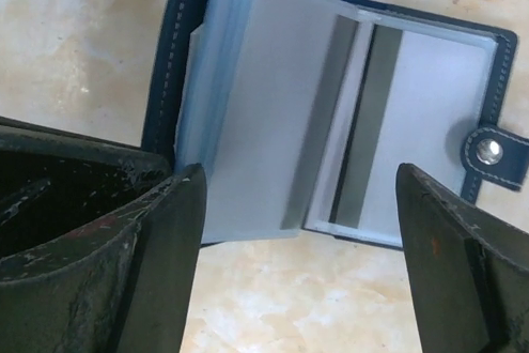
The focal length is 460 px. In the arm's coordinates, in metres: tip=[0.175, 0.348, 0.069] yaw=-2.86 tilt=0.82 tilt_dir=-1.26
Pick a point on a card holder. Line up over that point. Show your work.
Card holder: pixel (295, 90)
Going straight down, the gripper lands at: (303, 165)
Gap right in the image: about -0.002 m
Gap up in the image: about 0.027 m
Image right, in the arm's axes = (cos(yaw), sin(yaw)) = (cos(-2.86), sin(-2.86)) = (-0.961, -0.278)
Image up, in the arm's axes = (-sin(yaw), cos(yaw)) = (0.278, -0.961)
Move = gap right * image right + gap up * image up = -0.002 * (-0.961, -0.278) + 0.027 * (0.278, -0.961) = (0.009, -0.025) m
Target = tip + move = (0.175, 0.348) + (0.009, -0.025) = (0.184, 0.323) m
Length of the move = sqrt(0.009^2 + (-0.025)^2) = 0.027 m
Lined up before the move (within 0.02 m)? 0.027 >= 0.02, so no
